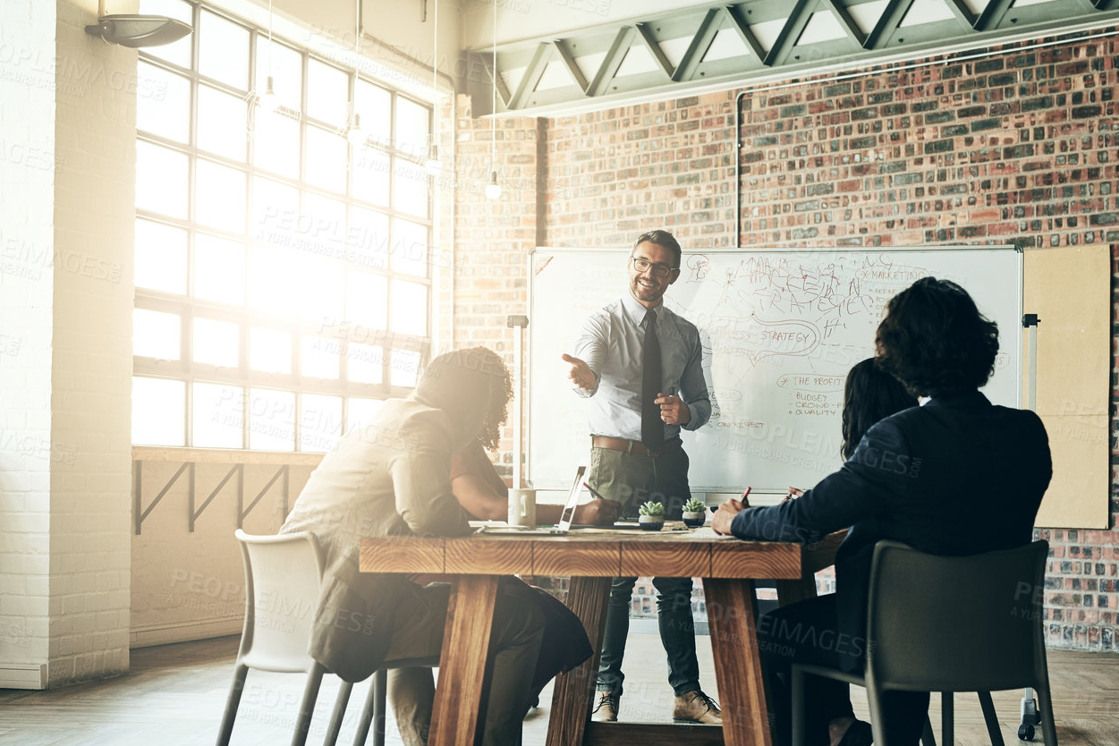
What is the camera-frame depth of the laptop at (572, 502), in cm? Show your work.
Edges: (584, 465), (562, 531)
Physical size across the view ~ 17.8 cm
Size in pixels = sqrt((584 - 562)**2 + (531 - 465)**2) = 70 px
Focal length ~ 1140 px
Distance from the camera = focal length * physical size / size in pixels = 1140 * 17.8 / 70 = 289.9 cm
